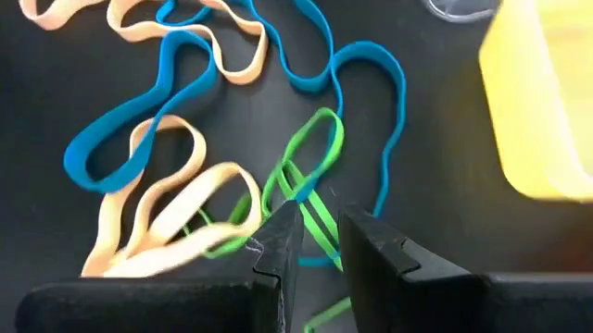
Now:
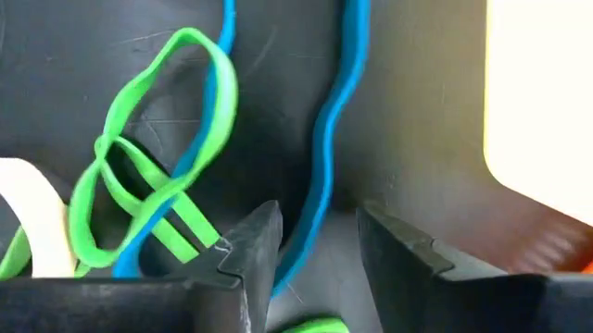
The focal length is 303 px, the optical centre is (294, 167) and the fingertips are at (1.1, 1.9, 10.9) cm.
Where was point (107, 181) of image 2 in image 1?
[283, 180]
